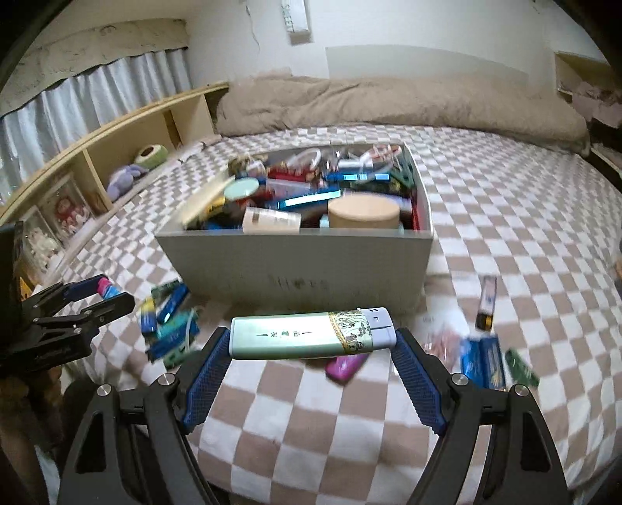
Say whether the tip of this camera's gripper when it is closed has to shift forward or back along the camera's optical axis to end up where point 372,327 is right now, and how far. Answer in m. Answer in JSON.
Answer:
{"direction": "back", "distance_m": 0.022}

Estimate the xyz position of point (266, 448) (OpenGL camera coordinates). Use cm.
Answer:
(-3.9, -15.1, -15.6)

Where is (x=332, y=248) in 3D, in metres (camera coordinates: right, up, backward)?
(0.016, 0.015, -0.197)

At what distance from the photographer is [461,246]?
298 mm

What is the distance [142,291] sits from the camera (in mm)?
322

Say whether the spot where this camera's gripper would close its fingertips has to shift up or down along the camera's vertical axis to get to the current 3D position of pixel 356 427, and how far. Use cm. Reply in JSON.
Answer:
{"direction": "down", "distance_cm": 9.4}

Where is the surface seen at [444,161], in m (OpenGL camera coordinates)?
(0.346, 0.278, -0.521)

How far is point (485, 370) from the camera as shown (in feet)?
0.53

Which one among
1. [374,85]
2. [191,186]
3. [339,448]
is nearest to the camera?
[339,448]

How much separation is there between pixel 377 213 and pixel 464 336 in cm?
15.1

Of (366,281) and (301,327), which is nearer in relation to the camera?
(301,327)

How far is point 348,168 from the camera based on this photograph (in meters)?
0.29

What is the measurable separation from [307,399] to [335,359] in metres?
0.05

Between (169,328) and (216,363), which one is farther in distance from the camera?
(169,328)

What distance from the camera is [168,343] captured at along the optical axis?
0.24 m

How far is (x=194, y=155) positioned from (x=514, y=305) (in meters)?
1.13

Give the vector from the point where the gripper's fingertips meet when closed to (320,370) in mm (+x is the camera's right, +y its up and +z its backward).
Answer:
(6, -59, -78)

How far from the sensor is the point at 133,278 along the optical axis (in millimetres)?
345

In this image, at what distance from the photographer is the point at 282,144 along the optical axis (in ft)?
2.59

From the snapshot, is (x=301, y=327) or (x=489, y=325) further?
(x=489, y=325)

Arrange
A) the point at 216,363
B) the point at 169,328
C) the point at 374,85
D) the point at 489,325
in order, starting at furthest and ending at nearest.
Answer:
the point at 374,85 → the point at 169,328 → the point at 489,325 → the point at 216,363

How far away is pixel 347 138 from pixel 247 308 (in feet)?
2.22

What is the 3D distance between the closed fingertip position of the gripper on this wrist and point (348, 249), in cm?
8.7

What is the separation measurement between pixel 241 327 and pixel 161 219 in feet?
1.76

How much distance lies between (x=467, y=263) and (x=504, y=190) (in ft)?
1.02

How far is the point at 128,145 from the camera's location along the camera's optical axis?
0.74m

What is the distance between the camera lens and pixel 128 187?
0.66 m
